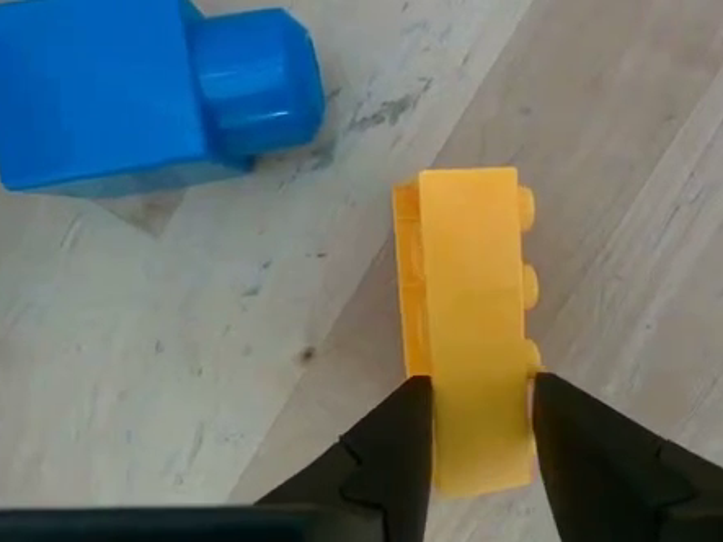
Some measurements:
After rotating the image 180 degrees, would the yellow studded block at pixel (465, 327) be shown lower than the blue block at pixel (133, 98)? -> no
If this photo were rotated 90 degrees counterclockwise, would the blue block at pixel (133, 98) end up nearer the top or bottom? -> bottom
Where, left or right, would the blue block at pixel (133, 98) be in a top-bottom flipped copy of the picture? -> left
